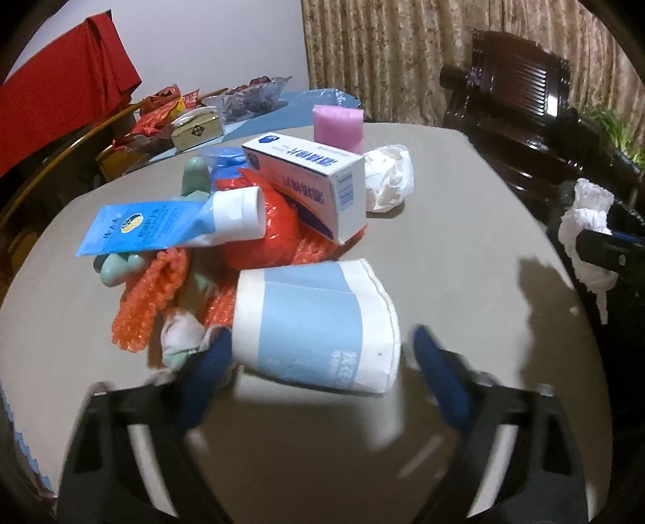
Give the 3D distance separating pixel <490, 171> and pixel <133, 374>.
Options: 260 mm | 440 mm
Answer:
440 mm
I want to know how far pixel <514, 195> is from the camera.
Options: 221 mm | 361 mm
Answer:
221 mm
For pixel <495, 132> and pixel <344, 348>, how much farther from the camera is the first?
Options: 340 mm | 709 mm | 163 mm | 1479 mm
Answer:
709 mm
Estimate the camera's range to pixel <248, 417>.
Options: 110 mm | 177 mm | 69 mm | 286 mm
Answer:
110 mm
What depth would a depth sensor at the camera report for pixel <133, 374>?
Options: 76 mm | 126 mm | 211 mm
Answer:
126 mm
closer to camera: pixel <336, 345> or pixel <490, 171>?
Options: pixel <336, 345> | pixel <490, 171>
Answer:
pixel <336, 345>
Q: distance between pixel <514, 195> and pixel <344, 348>?
Options: 273 mm | 138 mm
Answer:
273 mm
